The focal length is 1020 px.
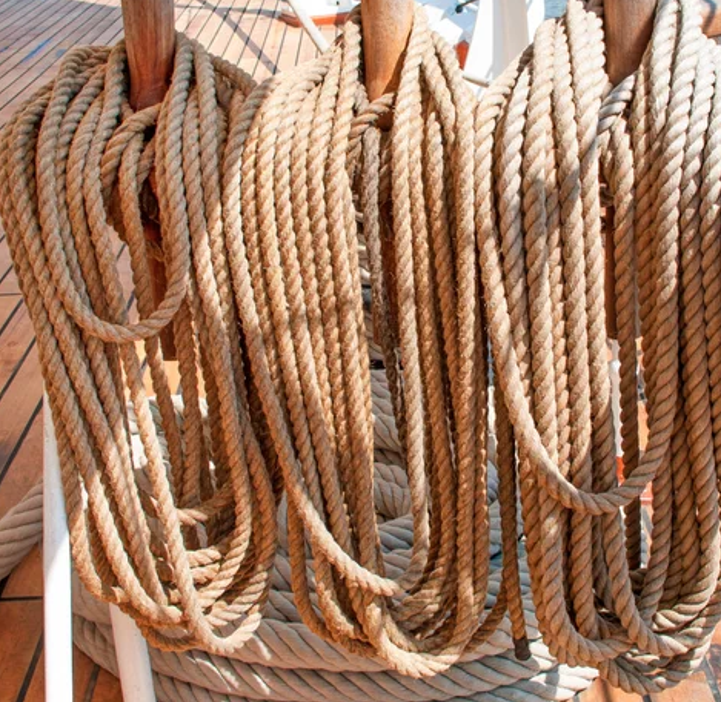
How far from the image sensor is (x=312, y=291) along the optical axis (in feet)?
3.87

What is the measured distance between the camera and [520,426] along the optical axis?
112 centimetres

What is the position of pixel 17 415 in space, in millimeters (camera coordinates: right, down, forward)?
(-834, 157, 2496)

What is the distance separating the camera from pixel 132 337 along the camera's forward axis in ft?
3.84

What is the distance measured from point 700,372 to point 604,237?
0.71ft

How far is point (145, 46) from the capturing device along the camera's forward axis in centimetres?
124

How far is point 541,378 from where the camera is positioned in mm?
1119

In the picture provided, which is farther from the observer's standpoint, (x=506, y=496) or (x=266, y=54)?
(x=266, y=54)

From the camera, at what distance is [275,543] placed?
1.31m

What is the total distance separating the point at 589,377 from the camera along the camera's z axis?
1130mm

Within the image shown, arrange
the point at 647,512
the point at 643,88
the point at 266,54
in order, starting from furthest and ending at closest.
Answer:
the point at 266,54 → the point at 647,512 → the point at 643,88

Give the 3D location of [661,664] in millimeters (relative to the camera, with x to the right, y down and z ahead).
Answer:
(390, 406, 1322)

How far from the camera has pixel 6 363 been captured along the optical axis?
275 cm

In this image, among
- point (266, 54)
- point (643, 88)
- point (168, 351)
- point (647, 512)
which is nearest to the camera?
point (643, 88)

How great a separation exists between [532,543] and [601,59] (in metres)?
0.56

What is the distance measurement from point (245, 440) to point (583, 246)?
479mm

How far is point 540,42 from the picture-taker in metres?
1.14

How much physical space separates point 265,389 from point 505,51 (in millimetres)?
2937

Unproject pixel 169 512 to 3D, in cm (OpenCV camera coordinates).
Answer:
(-23, 20, 126)

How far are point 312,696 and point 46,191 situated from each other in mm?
869

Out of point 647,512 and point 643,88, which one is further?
point 647,512

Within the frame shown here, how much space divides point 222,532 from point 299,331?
0.35m
